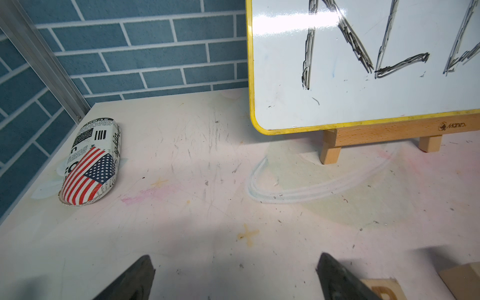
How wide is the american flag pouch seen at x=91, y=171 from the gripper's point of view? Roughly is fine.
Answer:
It measures about 65 millimetres.
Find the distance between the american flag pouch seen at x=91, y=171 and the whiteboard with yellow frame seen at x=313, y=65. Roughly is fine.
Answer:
Straight line: 283 millimetres.
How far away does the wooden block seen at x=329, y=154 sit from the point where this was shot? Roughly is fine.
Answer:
I'd estimate 225 millimetres.
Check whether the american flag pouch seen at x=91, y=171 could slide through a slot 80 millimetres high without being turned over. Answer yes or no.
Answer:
Yes.
